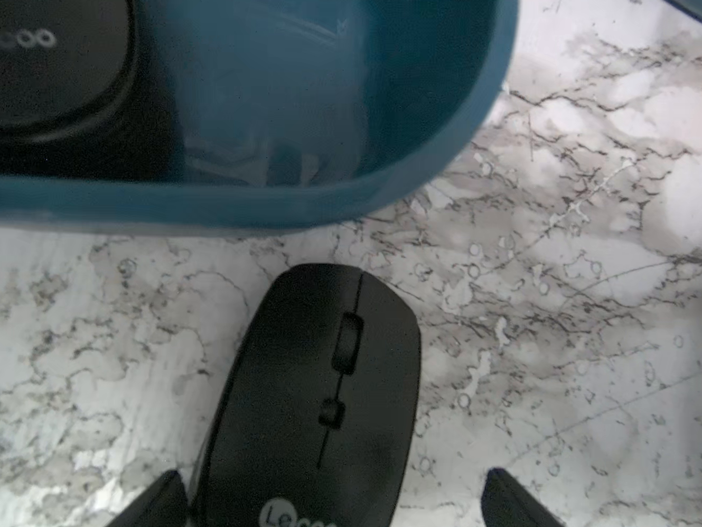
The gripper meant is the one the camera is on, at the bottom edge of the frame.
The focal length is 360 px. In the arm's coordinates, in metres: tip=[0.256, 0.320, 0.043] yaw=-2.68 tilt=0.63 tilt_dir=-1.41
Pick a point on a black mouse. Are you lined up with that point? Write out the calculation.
Black mouse: pixel (301, 465)
Spot straight below the gripper: (338, 487)
Gap right in the picture ≈ -0.012 m
Gap up in the picture ≈ 0.006 m
Picture right, in the arm's axes = (cos(yaw), sin(yaw)) = (cos(-2.68), sin(-2.68)) = (-0.895, -0.445)
Picture up, in the arm's axes = (-sin(yaw), cos(yaw)) = (0.445, -0.895)
Move = gap right * picture right + gap up * picture up = -0.012 * (-0.895, -0.445) + 0.006 * (0.445, -0.895) = (0.013, 0.000) m
New position = tip + move = (0.256, 0.320) + (0.013, 0.000) = (0.269, 0.320) m
Distance to move = sqrt(0.013^2 + 0.000^2) = 0.013 m
Lined up (within 0.02 m)? 0.013 < 0.02, so yes
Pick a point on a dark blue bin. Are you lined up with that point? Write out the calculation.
Dark blue bin: pixel (339, 84)
Spot straight below the gripper: (338, 487)
Gap right in the picture ≈ 0.002 m
Gap up in the picture ≈ 0.127 m
Picture right, in the arm's axes = (cos(yaw), sin(yaw)) = (cos(-2.68), sin(-2.68)) = (-0.895, -0.445)
Picture up, in the arm's axes = (-sin(yaw), cos(yaw)) = (0.445, -0.895)
Move = gap right * picture right + gap up * picture up = 0.002 * (-0.895, -0.445) + 0.127 * (0.445, -0.895) = (0.055, -0.115) m
New position = tip + move = (0.256, 0.320) + (0.055, -0.115) = (0.311, 0.205) m
Distance to move = sqrt(0.055^2 + (-0.115)^2) = 0.127 m
Lined up (within 0.02 m)? 0.127 >= 0.02, so no
